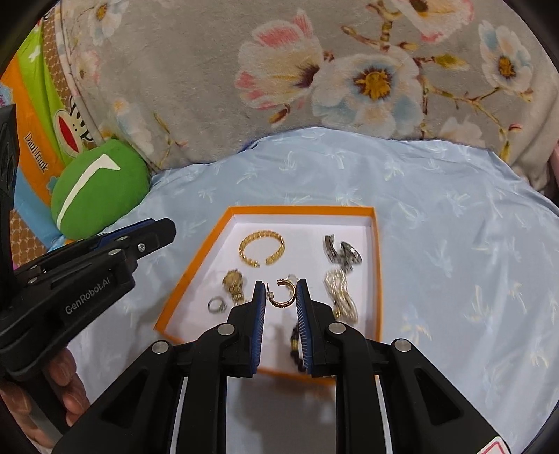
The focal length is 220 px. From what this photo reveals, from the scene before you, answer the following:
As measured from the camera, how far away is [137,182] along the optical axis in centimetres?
48.7

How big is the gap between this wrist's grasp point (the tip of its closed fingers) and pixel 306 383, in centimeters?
9.1

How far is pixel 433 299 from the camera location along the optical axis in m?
0.177

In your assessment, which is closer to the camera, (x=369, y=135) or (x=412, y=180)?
(x=412, y=180)

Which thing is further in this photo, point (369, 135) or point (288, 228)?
point (369, 135)

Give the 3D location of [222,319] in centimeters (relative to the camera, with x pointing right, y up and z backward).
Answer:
(-6.2, -8.9, -21.2)

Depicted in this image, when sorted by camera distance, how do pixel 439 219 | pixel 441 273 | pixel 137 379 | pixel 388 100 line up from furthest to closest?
1. pixel 388 100
2. pixel 439 219
3. pixel 441 273
4. pixel 137 379

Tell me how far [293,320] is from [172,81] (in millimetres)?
495

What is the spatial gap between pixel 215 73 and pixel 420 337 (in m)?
0.511

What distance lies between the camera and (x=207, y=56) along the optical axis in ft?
0.946

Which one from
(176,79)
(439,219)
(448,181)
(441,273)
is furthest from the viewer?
(176,79)

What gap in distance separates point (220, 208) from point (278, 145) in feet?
0.562

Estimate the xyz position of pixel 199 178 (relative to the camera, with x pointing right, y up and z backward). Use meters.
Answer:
(-0.179, 0.125, -0.442)

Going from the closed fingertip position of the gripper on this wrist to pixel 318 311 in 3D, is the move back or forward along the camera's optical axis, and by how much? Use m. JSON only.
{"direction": "back", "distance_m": 0.037}

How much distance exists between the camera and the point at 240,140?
45.6 cm

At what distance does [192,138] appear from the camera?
1.490 feet

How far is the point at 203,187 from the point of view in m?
0.415

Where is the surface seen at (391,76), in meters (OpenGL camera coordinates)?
(0.191, 0.274, -0.262)

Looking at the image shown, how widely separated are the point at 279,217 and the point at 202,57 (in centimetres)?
35.0

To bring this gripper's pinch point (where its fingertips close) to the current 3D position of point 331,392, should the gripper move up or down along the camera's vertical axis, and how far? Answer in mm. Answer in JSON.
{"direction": "down", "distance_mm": 92}

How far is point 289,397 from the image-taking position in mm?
142

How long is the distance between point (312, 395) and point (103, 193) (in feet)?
2.045

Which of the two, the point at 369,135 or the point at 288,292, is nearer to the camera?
the point at 288,292

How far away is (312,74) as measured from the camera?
30.4 centimetres

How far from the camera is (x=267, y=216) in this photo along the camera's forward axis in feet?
1.003

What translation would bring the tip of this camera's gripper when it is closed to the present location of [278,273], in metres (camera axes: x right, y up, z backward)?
(-0.004, -0.007, -0.116)

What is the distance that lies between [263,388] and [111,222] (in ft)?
1.802
